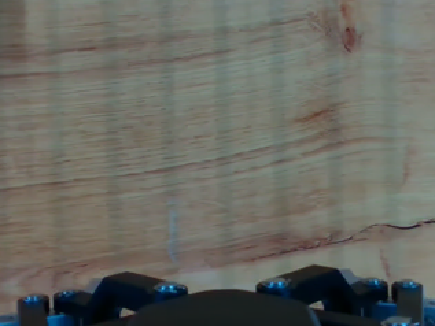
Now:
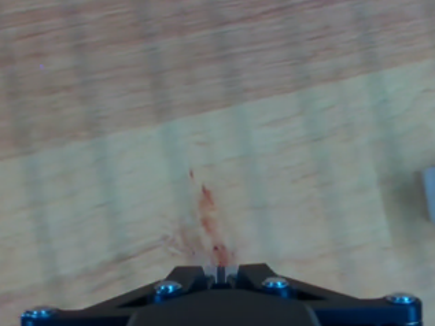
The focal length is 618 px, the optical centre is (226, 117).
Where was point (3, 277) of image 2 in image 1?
[183, 18]
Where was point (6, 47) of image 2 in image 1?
out of view
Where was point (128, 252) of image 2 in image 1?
[281, 19]
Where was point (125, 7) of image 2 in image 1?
out of view
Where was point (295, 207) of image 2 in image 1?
[415, 10]
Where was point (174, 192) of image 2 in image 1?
out of view
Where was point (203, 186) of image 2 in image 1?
out of view
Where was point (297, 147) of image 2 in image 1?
out of view
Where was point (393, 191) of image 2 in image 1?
out of view
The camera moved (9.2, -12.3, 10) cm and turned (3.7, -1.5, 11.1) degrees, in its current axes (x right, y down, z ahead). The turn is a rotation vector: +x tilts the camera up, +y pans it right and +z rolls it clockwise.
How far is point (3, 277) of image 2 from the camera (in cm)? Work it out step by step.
Same point in image 1: (183, 18)
Lens distortion: small
Without the rotation = (183, 18) rotated by (-3.7, 1.5, -11.1) degrees = (185, 67)
Parallax in y = 67 - 277 = -210 px
Pixels from centre = 67 - 117 = -50 px
Depth = (focal length × move down - pixels from centre × move ahead) / parallax = (618 × (-12.3) - (-50) × 10) / (-210) = (-7601.4 - (-500)) / (-210) = -7101.4 / (-210) = 33.8 cm
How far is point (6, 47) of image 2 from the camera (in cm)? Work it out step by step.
Same point in image 1: out of view, so can't triangulate
Depth ≈ 34.4 cm
